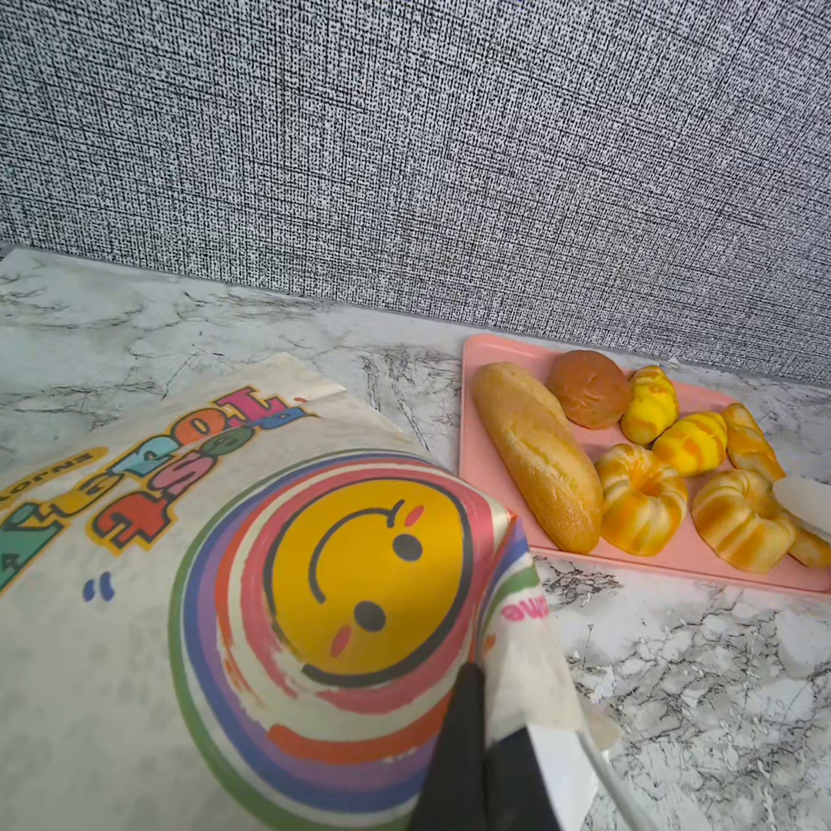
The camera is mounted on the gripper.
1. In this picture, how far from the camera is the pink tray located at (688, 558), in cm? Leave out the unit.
41.8
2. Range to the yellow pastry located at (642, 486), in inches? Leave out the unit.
16.7
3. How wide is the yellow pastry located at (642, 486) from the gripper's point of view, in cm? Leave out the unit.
7.4
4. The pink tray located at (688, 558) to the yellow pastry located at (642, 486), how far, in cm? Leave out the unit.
7.2
